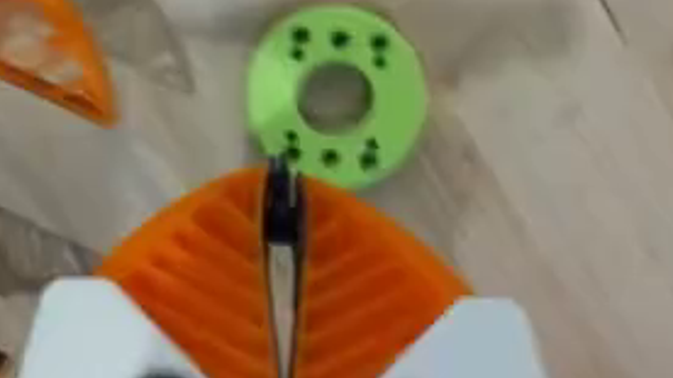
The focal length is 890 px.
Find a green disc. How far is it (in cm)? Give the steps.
Pixel: (325, 35)
Edges: (253, 62), (423, 123)
Apparent span = sqrt((423 - 253)**2 + (123 - 62)**2) = 181 px
Physical span ~ 8.8 cm
Depth = focal length * physical span / apparent span = 890 * 8.8 / 181 = 43.3 cm
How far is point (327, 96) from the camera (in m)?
0.451
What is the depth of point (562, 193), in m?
0.462
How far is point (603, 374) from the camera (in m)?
0.481
